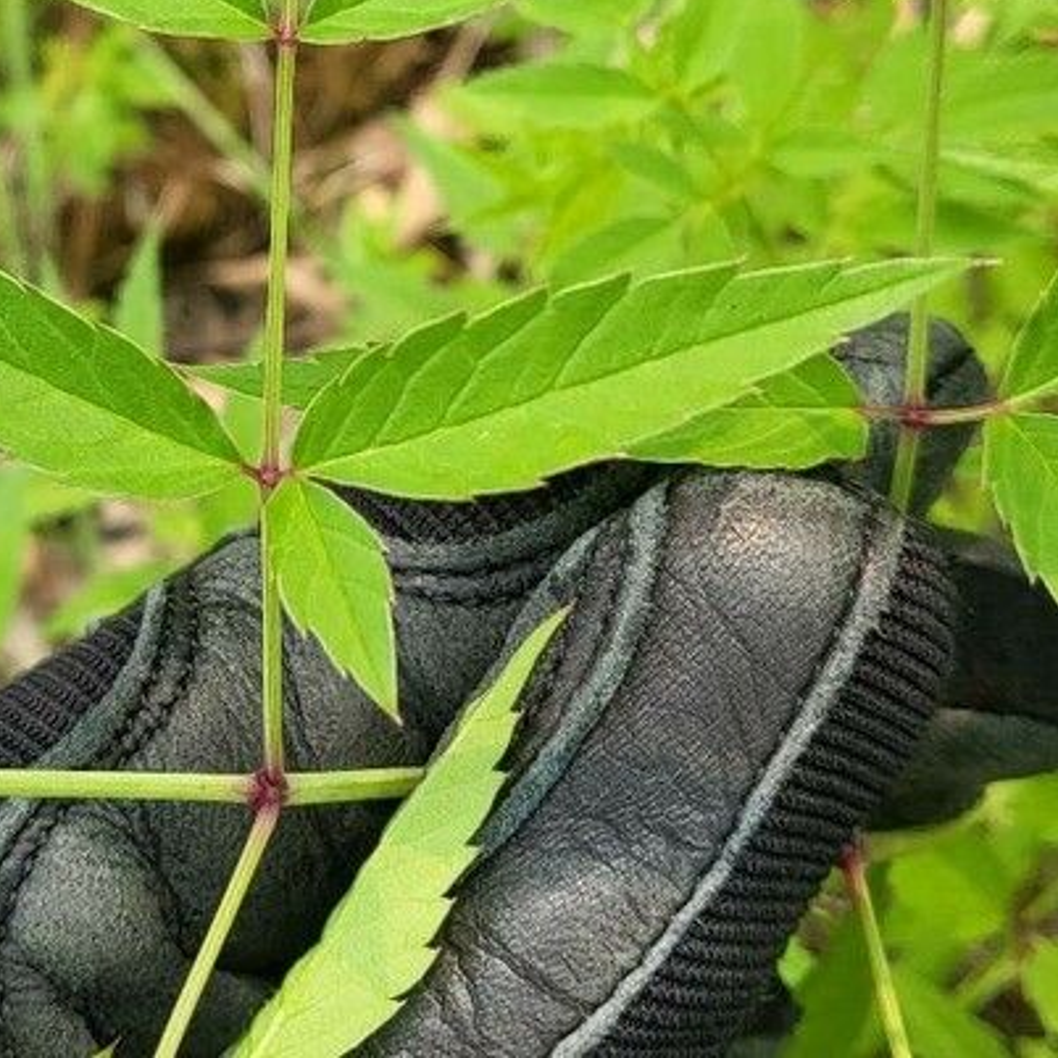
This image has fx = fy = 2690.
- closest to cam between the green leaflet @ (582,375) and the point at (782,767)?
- The green leaflet @ (582,375).
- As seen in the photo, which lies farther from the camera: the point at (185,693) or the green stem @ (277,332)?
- The point at (185,693).
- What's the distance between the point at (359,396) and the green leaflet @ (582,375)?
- 2.2 centimetres.
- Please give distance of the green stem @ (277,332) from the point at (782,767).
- 8.3 centimetres.
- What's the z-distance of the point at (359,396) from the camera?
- 25.6 centimetres.
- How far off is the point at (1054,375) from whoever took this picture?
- 26.9 centimetres.
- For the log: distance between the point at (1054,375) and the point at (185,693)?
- 11.8 centimetres.
